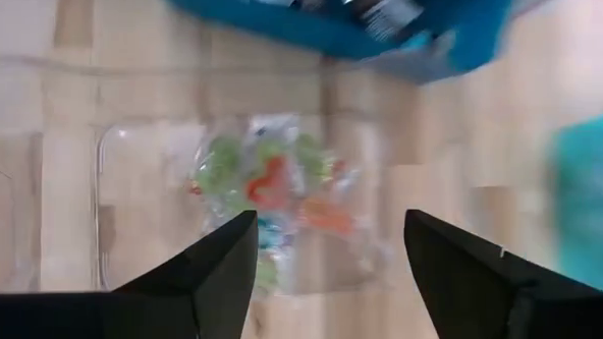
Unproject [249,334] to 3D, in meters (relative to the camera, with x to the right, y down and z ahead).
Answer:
(-0.041, 0.127, 0.255)

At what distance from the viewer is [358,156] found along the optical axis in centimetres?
26.2

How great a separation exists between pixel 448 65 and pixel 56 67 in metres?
0.29

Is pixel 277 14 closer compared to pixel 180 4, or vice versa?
pixel 277 14

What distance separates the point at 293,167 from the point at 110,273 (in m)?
0.16

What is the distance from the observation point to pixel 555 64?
0.27m

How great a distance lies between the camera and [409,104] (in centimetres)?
26.5

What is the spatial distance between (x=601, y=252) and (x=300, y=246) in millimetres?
219

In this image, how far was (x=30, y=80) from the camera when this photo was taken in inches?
9.97

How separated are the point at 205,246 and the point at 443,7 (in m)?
0.27

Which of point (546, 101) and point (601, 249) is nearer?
point (601, 249)

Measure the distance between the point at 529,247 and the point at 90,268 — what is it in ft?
1.14

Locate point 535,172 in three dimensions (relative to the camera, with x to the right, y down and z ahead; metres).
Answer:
(0.193, 0.003, 0.268)

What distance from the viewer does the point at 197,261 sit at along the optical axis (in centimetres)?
7.0

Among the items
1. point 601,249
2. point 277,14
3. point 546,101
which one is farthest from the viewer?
point 546,101

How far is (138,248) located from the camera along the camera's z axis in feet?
0.83

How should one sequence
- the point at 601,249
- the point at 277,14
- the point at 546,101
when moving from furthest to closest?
the point at 546,101 > the point at 601,249 > the point at 277,14

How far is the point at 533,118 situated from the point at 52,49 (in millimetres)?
388

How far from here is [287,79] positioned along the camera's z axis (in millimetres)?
261

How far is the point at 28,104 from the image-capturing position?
0.829 ft

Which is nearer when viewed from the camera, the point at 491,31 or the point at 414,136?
the point at 491,31

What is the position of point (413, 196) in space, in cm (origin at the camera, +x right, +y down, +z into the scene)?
(8.9, 2.2, 26.4)

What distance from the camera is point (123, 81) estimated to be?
0.26 m
